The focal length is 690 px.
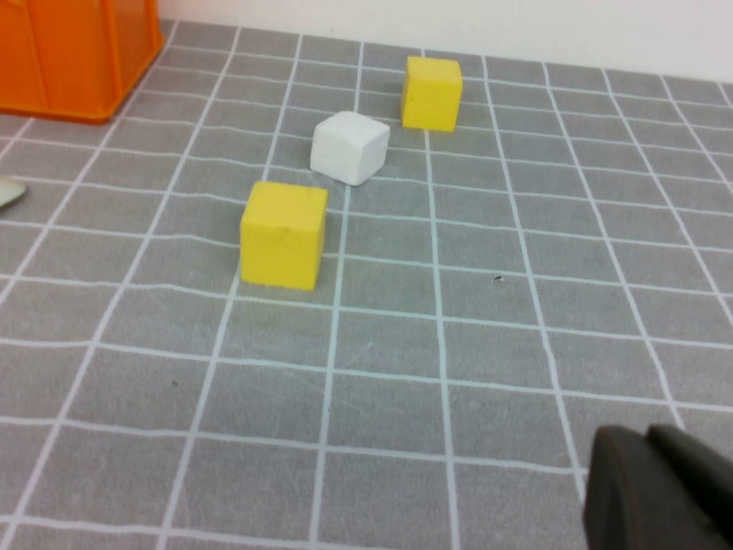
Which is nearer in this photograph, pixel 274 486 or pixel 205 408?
pixel 274 486

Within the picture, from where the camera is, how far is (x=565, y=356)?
0.320m

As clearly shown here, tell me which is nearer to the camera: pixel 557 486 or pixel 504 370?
pixel 557 486

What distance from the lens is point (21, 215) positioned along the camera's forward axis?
35.3 cm

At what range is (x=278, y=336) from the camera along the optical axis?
1.013 ft

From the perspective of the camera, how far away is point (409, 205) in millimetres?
400

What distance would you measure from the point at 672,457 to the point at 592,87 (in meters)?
0.510

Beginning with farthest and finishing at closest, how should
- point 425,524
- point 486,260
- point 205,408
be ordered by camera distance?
1. point 486,260
2. point 205,408
3. point 425,524

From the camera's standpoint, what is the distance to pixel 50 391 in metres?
0.272

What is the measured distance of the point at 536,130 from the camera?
0.491 meters

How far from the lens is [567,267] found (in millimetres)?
372

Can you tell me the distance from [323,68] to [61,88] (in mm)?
191

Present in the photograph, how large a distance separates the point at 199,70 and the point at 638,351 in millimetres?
354

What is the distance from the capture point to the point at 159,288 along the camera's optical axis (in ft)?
1.062

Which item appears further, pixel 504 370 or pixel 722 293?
pixel 722 293

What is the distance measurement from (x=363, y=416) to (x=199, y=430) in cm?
6.4

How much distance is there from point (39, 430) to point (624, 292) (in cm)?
27.9

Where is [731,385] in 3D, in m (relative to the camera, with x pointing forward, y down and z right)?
(0.318, 0.043, 0.166)

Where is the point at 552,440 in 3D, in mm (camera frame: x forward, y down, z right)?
(282, 61, 76)

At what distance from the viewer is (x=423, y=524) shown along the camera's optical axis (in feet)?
0.811

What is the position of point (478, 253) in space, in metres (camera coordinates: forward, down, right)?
(0.372, -0.020, 0.061)

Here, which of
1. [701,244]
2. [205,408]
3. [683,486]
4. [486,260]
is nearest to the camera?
[683,486]

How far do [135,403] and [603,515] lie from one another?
0.677ft
